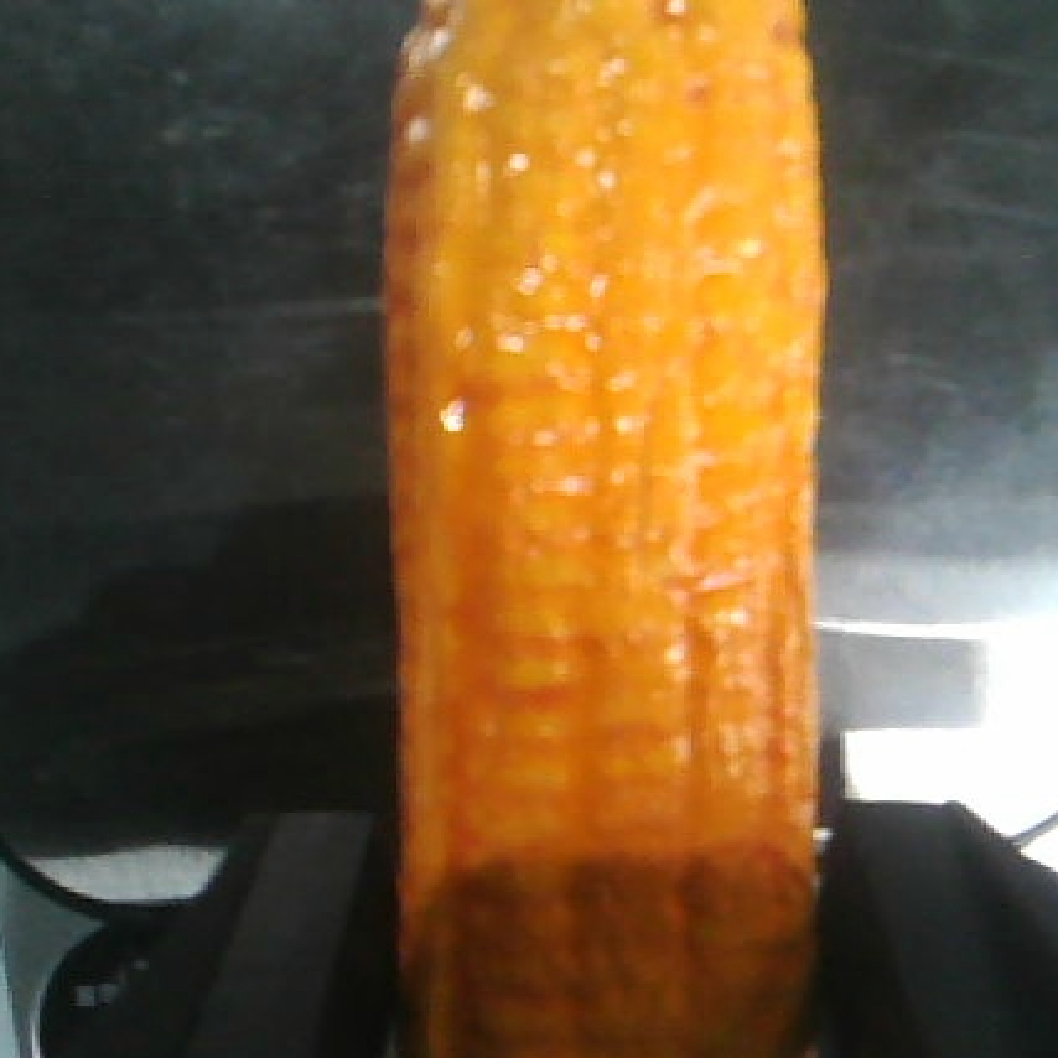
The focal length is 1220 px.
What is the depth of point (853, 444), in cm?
13.6
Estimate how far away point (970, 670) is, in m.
0.141
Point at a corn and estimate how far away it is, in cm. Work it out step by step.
Position in the image: (603, 209)
Endpoints: (400, 594), (808, 594)
Apparent span = 808 - 400 = 408 px
True span: about 3.6 cm
Distance = focal length * true span / apparent span = 1220 * 3.6 / 408 = 10.8 cm
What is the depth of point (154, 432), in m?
0.135
